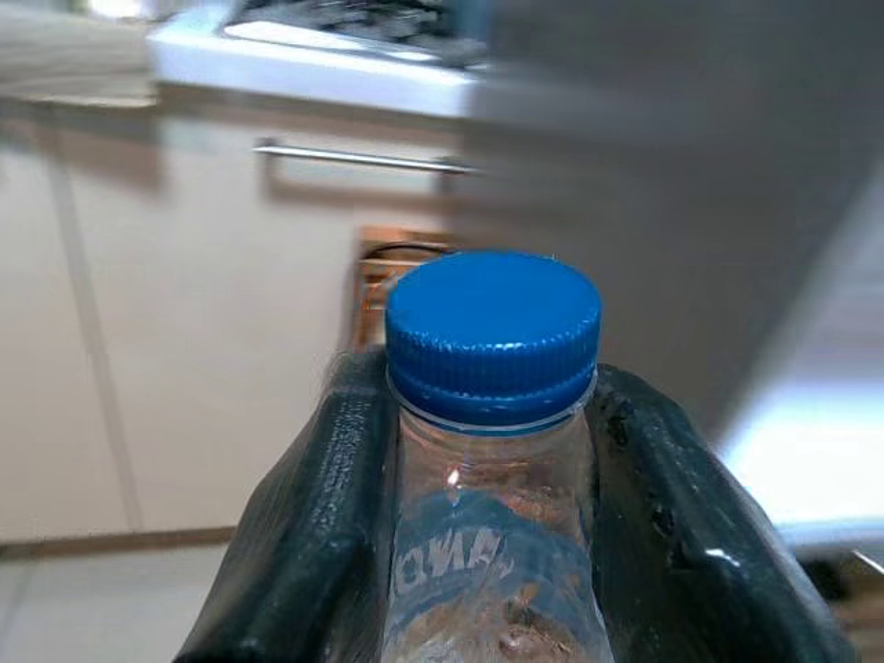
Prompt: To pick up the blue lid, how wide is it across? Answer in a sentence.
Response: I'd put it at 1.1 inches.

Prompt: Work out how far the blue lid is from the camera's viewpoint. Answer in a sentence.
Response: The camera is 2.7 inches from the blue lid.

